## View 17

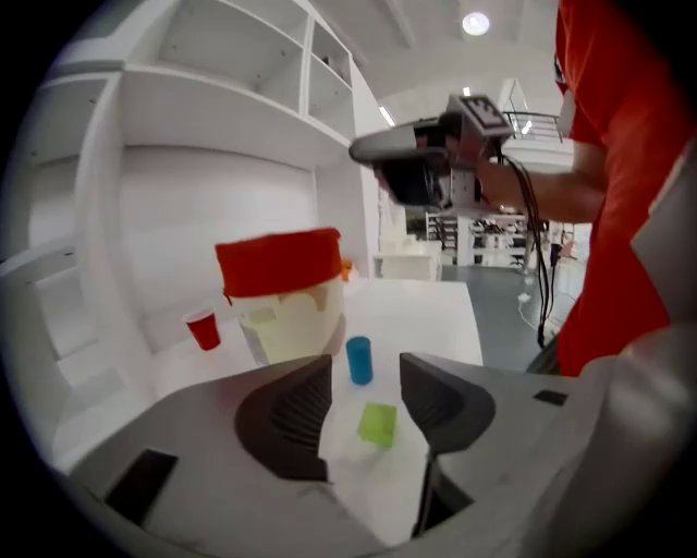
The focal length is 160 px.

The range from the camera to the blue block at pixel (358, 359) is 0.163 m.
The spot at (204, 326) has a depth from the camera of 0.248 m.
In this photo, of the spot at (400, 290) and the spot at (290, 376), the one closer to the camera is the spot at (290, 376).
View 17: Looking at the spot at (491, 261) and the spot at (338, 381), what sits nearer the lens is the spot at (338, 381).
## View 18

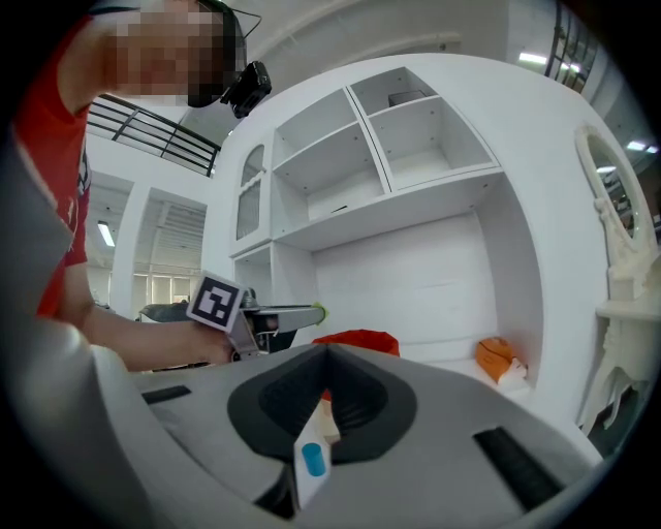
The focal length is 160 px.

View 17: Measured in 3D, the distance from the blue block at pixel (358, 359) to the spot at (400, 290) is 0.342 m.
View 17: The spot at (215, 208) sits 0.345 m from the camera.
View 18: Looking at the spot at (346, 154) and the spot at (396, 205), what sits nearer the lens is the spot at (396, 205).
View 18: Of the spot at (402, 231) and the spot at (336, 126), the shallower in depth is the spot at (402, 231).
